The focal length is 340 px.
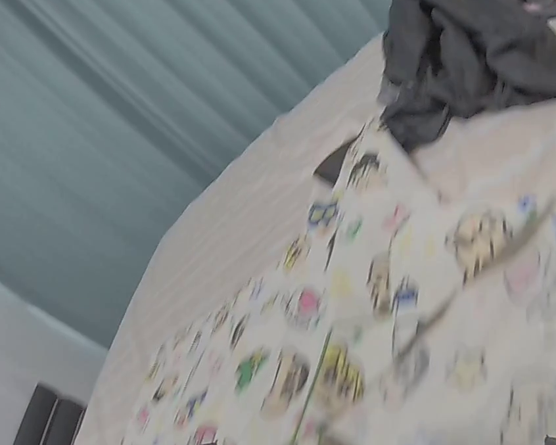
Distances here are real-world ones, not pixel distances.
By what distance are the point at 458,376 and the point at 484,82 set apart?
26.9 cm

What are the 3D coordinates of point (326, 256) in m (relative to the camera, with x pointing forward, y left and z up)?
(0.316, -0.045, -0.031)

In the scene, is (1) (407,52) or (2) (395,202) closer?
(2) (395,202)

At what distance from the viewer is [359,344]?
21.0cm

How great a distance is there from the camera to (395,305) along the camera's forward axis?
204mm

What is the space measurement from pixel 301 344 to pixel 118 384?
2.071ft

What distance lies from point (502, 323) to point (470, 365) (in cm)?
2.8

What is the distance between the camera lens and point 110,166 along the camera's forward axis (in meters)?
1.705

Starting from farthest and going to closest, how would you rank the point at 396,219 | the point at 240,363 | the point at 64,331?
the point at 64,331, the point at 240,363, the point at 396,219

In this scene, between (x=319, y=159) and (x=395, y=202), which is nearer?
(x=395, y=202)

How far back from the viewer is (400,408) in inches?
6.46

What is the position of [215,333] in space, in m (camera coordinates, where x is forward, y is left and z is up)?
(0.434, 0.085, -0.141)

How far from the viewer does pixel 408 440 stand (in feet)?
0.464

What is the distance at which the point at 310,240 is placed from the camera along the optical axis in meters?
0.359

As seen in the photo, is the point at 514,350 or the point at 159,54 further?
the point at 159,54

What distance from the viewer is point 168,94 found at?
1.526 m

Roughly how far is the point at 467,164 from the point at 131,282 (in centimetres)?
214.0

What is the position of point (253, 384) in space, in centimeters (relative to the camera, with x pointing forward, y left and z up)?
(28.1, 2.6, -13.9)

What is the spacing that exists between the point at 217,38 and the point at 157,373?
1.342 meters

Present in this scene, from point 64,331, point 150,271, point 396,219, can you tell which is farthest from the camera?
point 64,331

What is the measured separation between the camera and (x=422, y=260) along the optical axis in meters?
0.198

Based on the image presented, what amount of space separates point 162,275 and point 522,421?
3.400 feet

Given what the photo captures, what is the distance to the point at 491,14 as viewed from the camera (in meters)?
0.250
